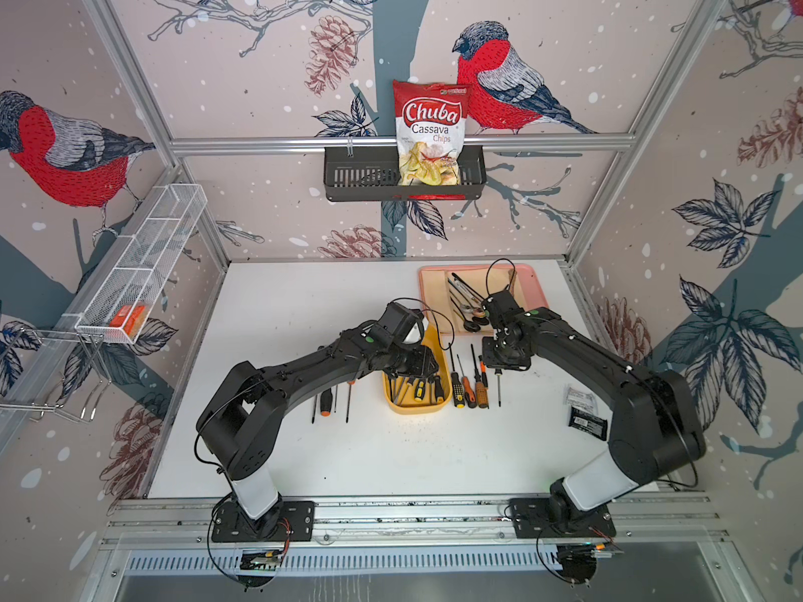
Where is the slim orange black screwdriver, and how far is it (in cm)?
(468, 393), 91.2 cm
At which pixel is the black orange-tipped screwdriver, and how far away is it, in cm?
(326, 399), 89.5 cm
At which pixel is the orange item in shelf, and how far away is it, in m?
(129, 318), 0.652 m
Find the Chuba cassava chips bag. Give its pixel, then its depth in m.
(431, 119), 0.830 m
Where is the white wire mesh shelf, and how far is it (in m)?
(115, 310), 0.714 m
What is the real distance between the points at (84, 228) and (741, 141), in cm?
126.3
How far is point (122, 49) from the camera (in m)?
0.764
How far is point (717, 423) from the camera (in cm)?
75.5
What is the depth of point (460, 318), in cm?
107.2
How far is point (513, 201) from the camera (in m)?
1.149
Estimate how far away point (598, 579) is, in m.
0.693
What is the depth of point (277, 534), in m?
0.728
